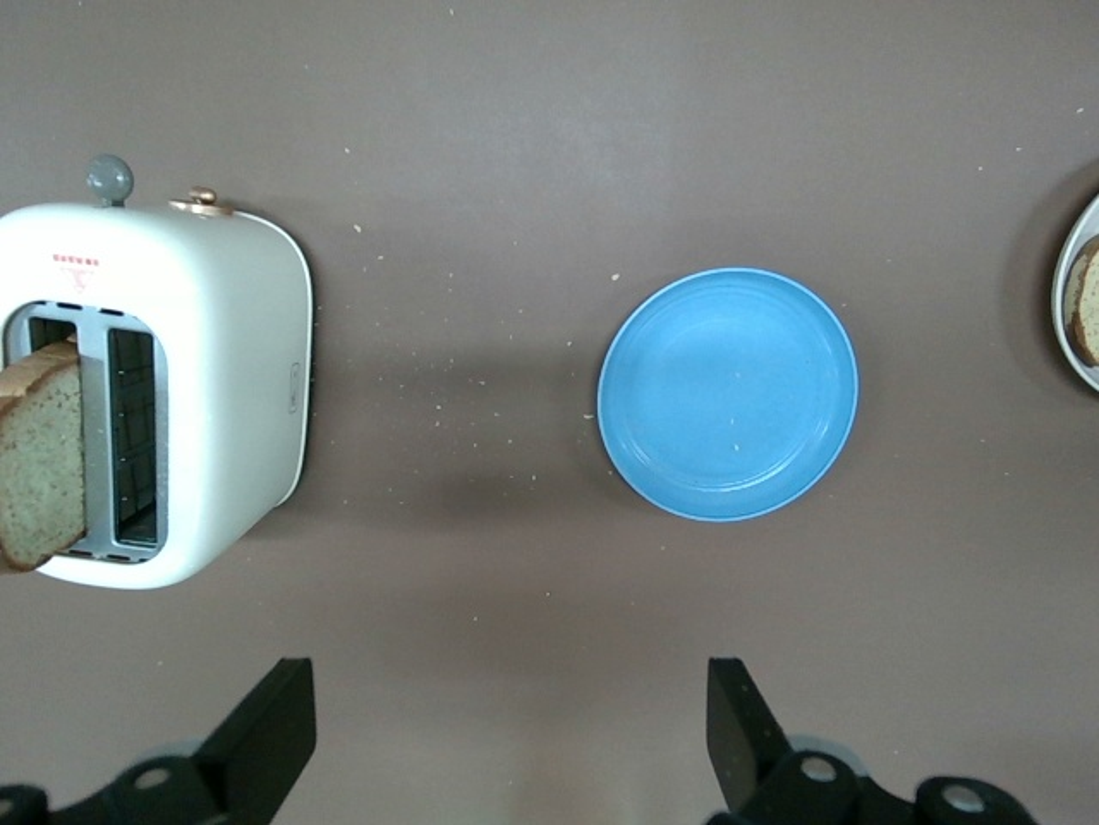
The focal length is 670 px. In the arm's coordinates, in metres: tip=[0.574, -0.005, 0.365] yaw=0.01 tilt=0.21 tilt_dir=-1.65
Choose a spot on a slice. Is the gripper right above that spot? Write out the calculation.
Slice: pixel (40, 385)
Going straight down, the gripper lands at: (549, 361)
Gap right in the image ≈ -0.253 m
Gap up in the image ≈ 0.033 m (measured parallel to the ground, though from here the point appears below the landing spot)
Image right, in the arm's axes = (cos(yaw), sin(yaw)) = (cos(0.01), sin(0.01)) = (1.000, 0.010)
Image up, in the arm's axes = (-sin(yaw), cos(yaw)) = (-0.010, 1.000)
Move = gap right × image right + gap up × image up = -0.253 × (1.000, 0.010) + 0.033 × (-0.010, 1.000) = (-0.253, 0.030) m
New position = tip + move = (0.574, -0.005) + (-0.253, 0.030) = (0.321, 0.025) m
Length of the move = √((-0.253)² + 0.030²) = 0.255 m
Lined up (within 0.02 m)? 0.255 ≥ 0.02, so no
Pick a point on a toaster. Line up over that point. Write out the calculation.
Toaster: pixel (181, 299)
Going straight down, the gripper lands at: (549, 361)
Gap right in the image ≈ -0.190 m
Gap up in the image ≈ 0.071 m
Image right, in the arm's axes = (cos(yaw), sin(yaw)) = (cos(0.01), sin(0.01)) = (1.000, 0.010)
Image up, in the arm's axes = (-sin(yaw), cos(yaw)) = (-0.010, 1.000)
Move = gap right × image right + gap up × image up = -0.190 × (1.000, 0.010) + 0.071 × (-0.010, 1.000) = (-0.191, 0.069) m
New position = tip + move = (0.574, -0.005) + (-0.191, 0.069) = (0.383, 0.064) m
Length of the move = √((-0.191)² + 0.069²) = 0.203 m
Lined up before the move (within 0.02 m)? 0.203 ≥ 0.02, so no
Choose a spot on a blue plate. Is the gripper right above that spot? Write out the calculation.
Blue plate: pixel (730, 373)
Going straight down, the gripper lands at: (549, 361)
Gap right in the image ≈ 0.142 m
Gap up in the image ≈ -0.011 m
Image right, in the arm's axes = (cos(yaw), sin(yaw)) = (cos(0.01), sin(0.01)) = (1.000, 0.010)
Image up, in the arm's axes = (-sin(yaw), cos(yaw)) = (-0.010, 1.000)
Move = gap right × image right + gap up × image up = 0.142 × (1.000, 0.010) + (-0.011) × (-0.010, 1.000) = (0.142, -0.010) m
New position = tip + move = (0.574, -0.005) + (0.142, -0.010) = (0.716, -0.015) m
Length of the move = √(0.142² + (-0.010)²) = 0.142 m
Lined up (within 0.02 m)? 0.142 ≥ 0.02, so no
